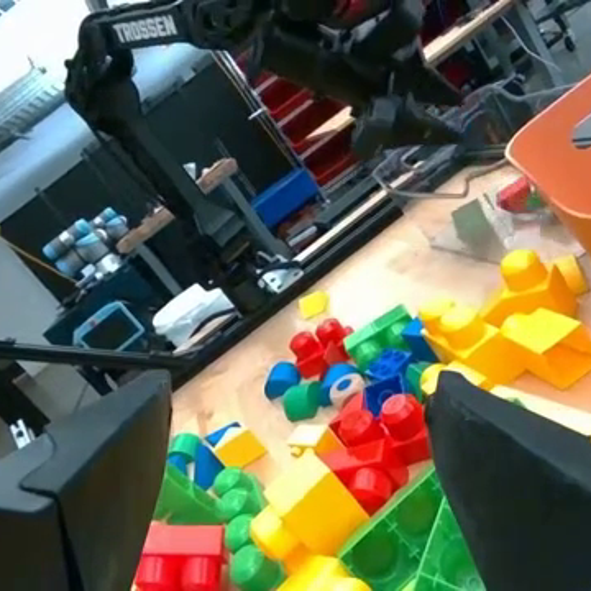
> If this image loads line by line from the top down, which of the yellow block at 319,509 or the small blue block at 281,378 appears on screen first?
The small blue block
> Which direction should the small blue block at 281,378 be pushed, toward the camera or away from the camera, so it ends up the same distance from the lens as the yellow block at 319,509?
Toward the camera
